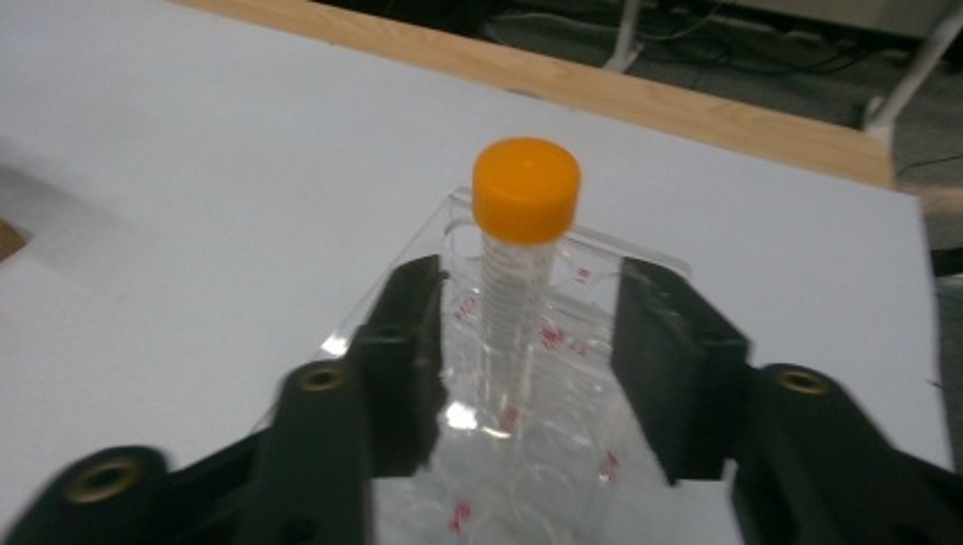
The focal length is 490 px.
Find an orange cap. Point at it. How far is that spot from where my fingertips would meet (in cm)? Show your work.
Where the fingertips would meet: at (519, 309), depth ≈ 11.2 cm
Orange cap: at (525, 169), depth ≈ 9.2 cm
Ahead = object depth − fingertip depth = 9.2 − 11.2 = -2.0 cm
Right of the fingertips ≈ 0.0 cm
Down from the fingertips ≈ -2.8 cm
Total distance = √(ahead² + right² + down²) = √((-2.0)² + 0.0² + (-2.8)²) = 3.4 cm
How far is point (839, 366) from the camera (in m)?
0.20
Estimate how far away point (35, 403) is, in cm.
19.1
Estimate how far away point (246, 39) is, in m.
0.39
